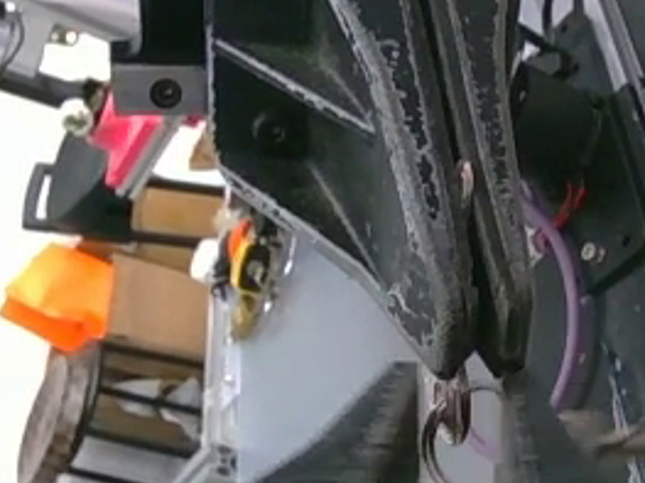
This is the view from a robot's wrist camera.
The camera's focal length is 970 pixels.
What depth does the camera see pixel (219, 138) at? Answer: about 18 centimeters
In terms of depth, which comes first from the camera: pixel (177, 226) or pixel (501, 99)? Answer: pixel (501, 99)
What distance is pixel (141, 361) from the camera at? Answer: about 235 centimeters
So how far away from us is pixel (356, 381) in this picture? Answer: about 73 centimeters
How far from the camera would you say pixel (160, 212) is? Answer: about 212 centimeters
Tell me how far into the scene pixel (155, 288) sits, measured from the camera. Answer: about 243 centimeters
